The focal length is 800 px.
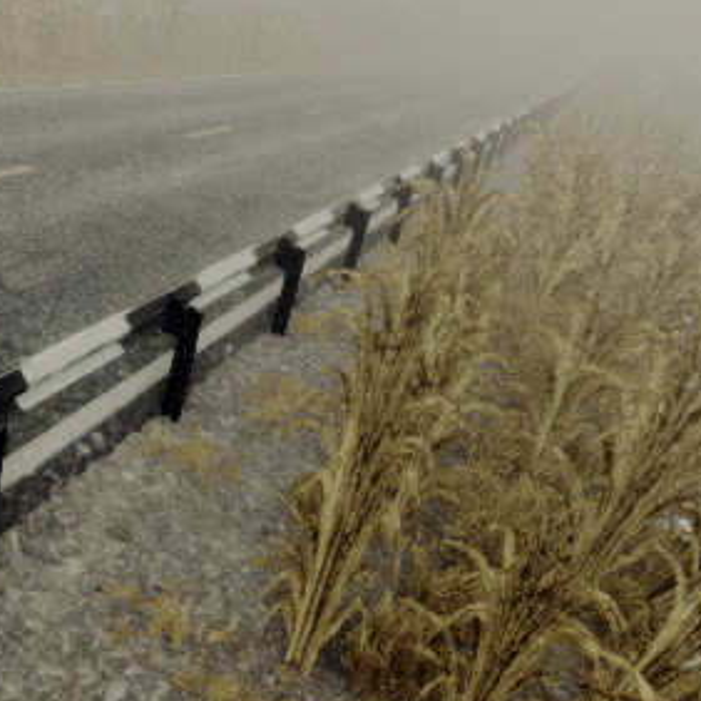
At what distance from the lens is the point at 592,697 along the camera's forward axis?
4183 millimetres

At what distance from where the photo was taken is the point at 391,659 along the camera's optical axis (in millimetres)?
4328

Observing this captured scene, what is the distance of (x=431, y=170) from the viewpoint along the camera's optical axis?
12621 mm

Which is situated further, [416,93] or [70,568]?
[416,93]

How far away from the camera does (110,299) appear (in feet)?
22.1

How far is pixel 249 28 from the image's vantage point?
2670cm

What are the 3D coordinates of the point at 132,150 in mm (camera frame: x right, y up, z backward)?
(-3214, 2964, -11107)

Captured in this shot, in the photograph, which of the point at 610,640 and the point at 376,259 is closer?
the point at 610,640

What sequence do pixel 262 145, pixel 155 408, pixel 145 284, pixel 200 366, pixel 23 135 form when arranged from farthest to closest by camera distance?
pixel 262 145 → pixel 23 135 → pixel 145 284 → pixel 200 366 → pixel 155 408

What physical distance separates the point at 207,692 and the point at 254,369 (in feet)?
10.7

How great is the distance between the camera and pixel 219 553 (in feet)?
15.7

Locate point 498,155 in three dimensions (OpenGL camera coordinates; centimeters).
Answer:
(348, 488, -1996)

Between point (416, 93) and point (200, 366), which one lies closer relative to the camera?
point (200, 366)

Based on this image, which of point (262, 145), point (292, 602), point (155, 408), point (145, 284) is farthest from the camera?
point (262, 145)

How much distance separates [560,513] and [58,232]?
5274mm

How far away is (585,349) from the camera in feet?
20.8

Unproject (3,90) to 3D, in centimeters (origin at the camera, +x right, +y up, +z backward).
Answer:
(-623, 467, -1300)

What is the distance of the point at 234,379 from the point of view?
6.56 meters

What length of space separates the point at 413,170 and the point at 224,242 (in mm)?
4121

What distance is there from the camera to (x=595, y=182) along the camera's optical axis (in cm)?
1054

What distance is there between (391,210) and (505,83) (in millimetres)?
32287
